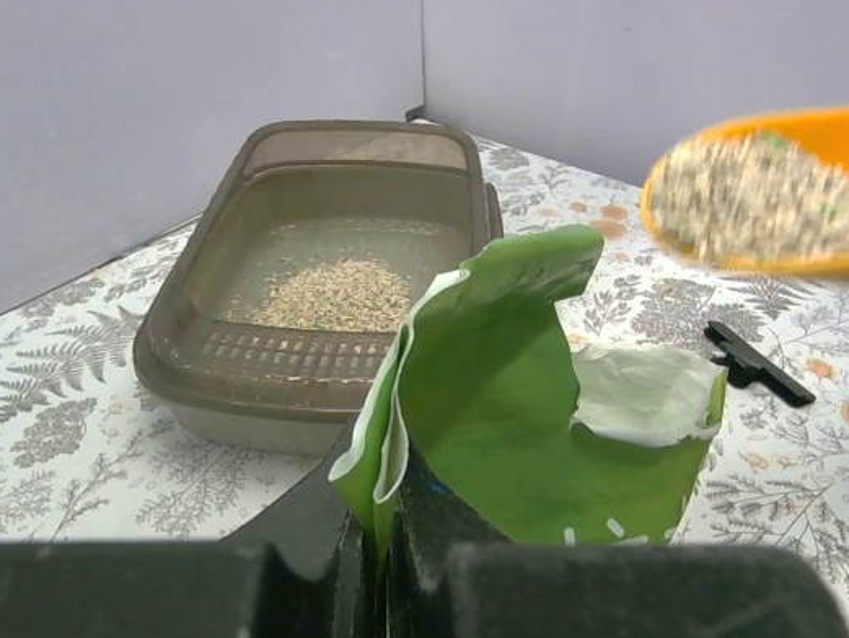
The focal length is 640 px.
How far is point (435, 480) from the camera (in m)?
0.104
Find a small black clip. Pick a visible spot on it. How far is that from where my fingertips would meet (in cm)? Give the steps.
Where the fingertips would meet: at (380, 432), depth ≈ 14.9 cm
Small black clip: at (748, 366), depth ≈ 49.9 cm
Forward = object depth - fingertip depth = 49.9 - 14.9 = 35.0 cm
Right of the fingertips ≈ 28.6 cm
Down from the fingertips ≈ -0.9 cm
Total distance = √(forward² + right² + down²) = √(35.0² + 28.6² + (-0.9)²) = 45.2 cm
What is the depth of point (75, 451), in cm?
47.1
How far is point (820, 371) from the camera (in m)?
0.506
